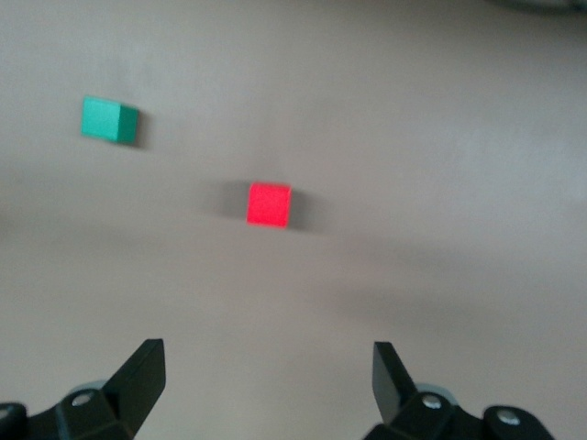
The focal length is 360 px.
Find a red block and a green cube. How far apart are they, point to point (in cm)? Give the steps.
Red block: pixel (270, 199), depth ≈ 45.9 cm
Green cube: pixel (106, 119), depth ≈ 45.4 cm
Difference across the image ≈ 23.4 cm
Depth difference = 45.9 − 45.4 = 0.5 cm
Total distance = √(difference across the image² + depth difference²) = √(23.4² + 0.5²) = 23.4 cm
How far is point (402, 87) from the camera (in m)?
0.496
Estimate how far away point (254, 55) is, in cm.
48.8
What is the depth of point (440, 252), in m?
0.539
